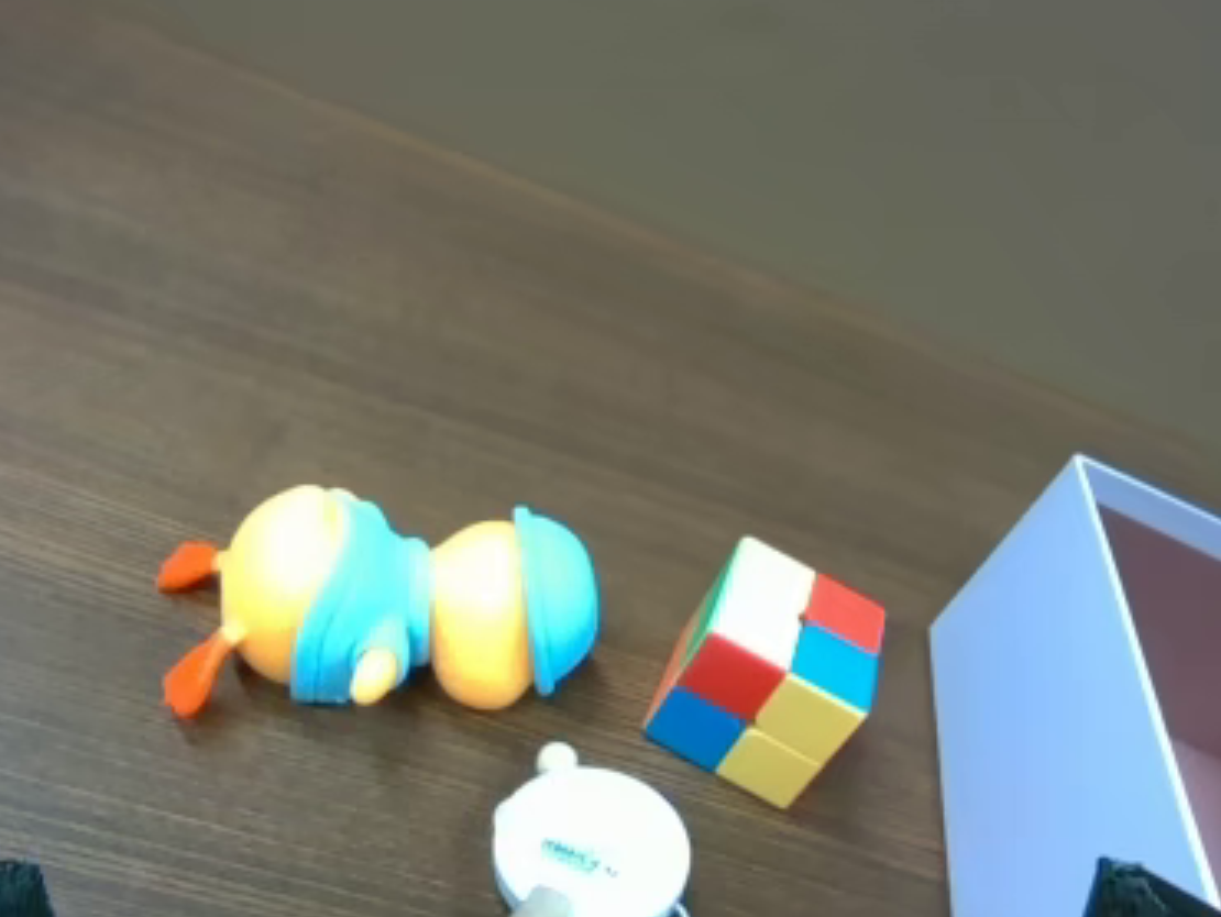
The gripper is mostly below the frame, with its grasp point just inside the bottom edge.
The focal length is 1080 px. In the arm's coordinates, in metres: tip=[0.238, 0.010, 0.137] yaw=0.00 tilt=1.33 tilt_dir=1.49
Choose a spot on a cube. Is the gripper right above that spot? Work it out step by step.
Cube: pixel (767, 667)
Going straight down, the gripper lands: below the picture
Error right in the picture ~ 0.096 m
Error up in the picture ~ 0.149 m
Picture right, in the arm's axes = (cos(yaw), sin(yaw)) = (cos(0.00), sin(0.00)) = (1.000, 0.000)
Picture up, in the arm's axes = (-sin(yaw), cos(yaw)) = (0.000, 1.000)
Move = error right * picture right + error up * picture up = 0.096 * (1.000, 0.000) + 0.149 * (0.000, 1.000) = (0.096, 0.149) m
New position = tip + move = (0.238, 0.010) + (0.096, 0.149) = (0.334, 0.159) m
Length of the move = sqrt(0.096**2 + 0.149**2) = 0.177 m
Lined up (within 0.02 m)? 0.177 >= 0.02, so no
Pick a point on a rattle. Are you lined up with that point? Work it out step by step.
Rattle: pixel (569, 902)
Going straight down, the gripper lands: below the picture
Error right in the picture ~ 0.051 m
Error up in the picture ~ 0.088 m
Picture right, in the arm's axes = (cos(yaw), sin(yaw)) = (cos(0.00), sin(0.00)) = (1.000, 0.000)
Picture up, in the arm's axes = (-sin(yaw), cos(yaw)) = (0.000, 1.000)
Move = error right * picture right + error up * picture up = 0.051 * (1.000, 0.000) + 0.088 * (0.000, 1.000) = (0.051, 0.088) m
New position = tip + move = (0.238, 0.010) + (0.051, 0.088) = (0.289, 0.098) m
Length of the move = sqrt(0.051**2 + 0.088**2) = 0.102 m
Lined up (within 0.02 m)? 0.102 >= 0.02, so no
